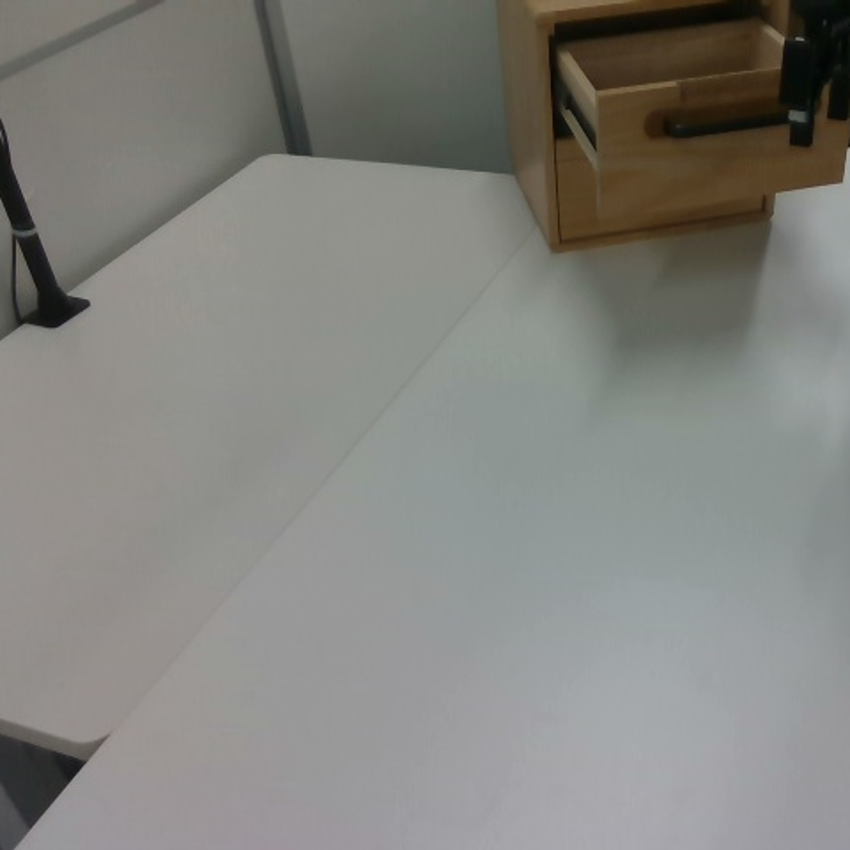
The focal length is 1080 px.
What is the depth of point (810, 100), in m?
1.018
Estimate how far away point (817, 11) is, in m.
0.988
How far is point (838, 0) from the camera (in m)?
0.978
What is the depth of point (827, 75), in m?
1.014
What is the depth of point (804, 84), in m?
0.994
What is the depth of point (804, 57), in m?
0.983
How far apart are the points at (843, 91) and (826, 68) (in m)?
0.085
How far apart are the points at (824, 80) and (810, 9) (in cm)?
6.5
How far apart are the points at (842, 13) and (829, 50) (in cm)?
3.9
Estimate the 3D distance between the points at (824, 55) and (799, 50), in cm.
3.9
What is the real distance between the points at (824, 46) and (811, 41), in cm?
1.7
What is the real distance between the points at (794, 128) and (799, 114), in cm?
1.5
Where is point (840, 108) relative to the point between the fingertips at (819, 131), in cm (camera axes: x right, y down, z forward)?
2.6, -2.8, 1.8
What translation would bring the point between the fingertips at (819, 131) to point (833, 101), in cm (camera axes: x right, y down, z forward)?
1.9, -3.6, 1.9
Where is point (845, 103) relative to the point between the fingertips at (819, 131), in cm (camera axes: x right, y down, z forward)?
3.0, -3.2, 1.3
